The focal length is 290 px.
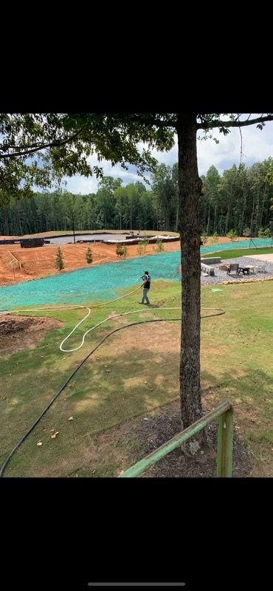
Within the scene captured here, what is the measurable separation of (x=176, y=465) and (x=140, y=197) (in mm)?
67410

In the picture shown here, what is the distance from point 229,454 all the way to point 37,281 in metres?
18.3

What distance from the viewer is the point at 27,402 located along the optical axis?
520 centimetres

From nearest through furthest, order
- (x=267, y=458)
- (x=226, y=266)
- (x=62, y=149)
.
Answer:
(x=267, y=458) → (x=62, y=149) → (x=226, y=266)

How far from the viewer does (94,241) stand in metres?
46.4

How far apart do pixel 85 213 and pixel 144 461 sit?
241 ft

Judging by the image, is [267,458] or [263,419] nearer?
[267,458]

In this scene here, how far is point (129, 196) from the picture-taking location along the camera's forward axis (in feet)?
208

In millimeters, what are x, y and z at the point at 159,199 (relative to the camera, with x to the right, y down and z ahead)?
(4619, -19762, 58938)

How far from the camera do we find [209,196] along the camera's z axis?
51906 mm

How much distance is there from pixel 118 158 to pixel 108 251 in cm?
3091

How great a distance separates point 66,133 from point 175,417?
18.0ft

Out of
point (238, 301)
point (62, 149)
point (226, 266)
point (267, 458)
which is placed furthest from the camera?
point (226, 266)

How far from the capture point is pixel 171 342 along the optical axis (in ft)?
24.9

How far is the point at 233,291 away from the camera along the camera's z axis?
12977mm

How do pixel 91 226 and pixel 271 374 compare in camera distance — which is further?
pixel 91 226

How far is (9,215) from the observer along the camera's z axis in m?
69.8

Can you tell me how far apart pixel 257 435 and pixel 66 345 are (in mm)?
5160

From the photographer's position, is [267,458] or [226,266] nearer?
[267,458]

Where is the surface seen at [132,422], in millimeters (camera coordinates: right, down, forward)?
(-63, 1986, 4480)

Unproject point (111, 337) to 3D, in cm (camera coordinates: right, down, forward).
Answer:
(-70, 118, 811)

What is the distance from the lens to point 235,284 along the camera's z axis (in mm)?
14414

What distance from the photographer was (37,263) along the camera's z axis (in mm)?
27844
